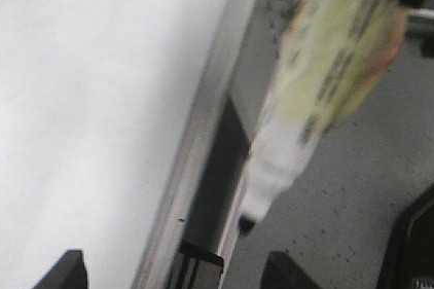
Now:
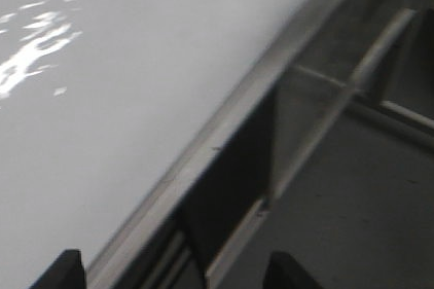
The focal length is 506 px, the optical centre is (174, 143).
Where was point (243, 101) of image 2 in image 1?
[195, 151]
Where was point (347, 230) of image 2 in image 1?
[339, 140]
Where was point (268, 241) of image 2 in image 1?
hidden
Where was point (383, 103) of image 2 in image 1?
hidden
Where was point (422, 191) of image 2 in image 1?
[401, 78]
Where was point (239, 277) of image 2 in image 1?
hidden
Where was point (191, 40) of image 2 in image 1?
[122, 118]
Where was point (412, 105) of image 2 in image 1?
out of view
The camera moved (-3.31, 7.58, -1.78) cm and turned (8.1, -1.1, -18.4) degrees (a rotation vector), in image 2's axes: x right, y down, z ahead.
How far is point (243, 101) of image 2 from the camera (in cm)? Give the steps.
Match in image 1: (195, 151)
Lens distortion: small
Without the rotation = (195, 151) rotated by (-8.1, 1.1, 18.4) degrees = (190, 230)
Shift in y = 230 − 101 = 129 px
Pixels from centre = 230 − 143 = 87 px
Depth = (focal length × move down − pixels from centre × move ahead) / shift = (506 × 7.58 − 87 × (-1.78)) / 129 = (3835.48 − (-154.86)) / 129 = 3990.34 / 129 = 30.9 cm
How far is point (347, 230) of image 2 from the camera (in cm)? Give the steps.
Match in image 1: (339, 140)
Lens distortion: small
Without the rotation = (339, 140) rotated by (-8.1, 1.1, 18.4) degrees = (333, 266)
Shift in y = 266 − 230 = 36 px
Pixels from centre = 266 − 143 = 123 px
Depth = (focal length × move down − pixels from centre × move ahead) / shift = (506 × 7.58 − 123 × (-1.78)) / 36 = (3835.48 − (-218.94)) / 36 = 4054.42 / 36 = 112.6 cm
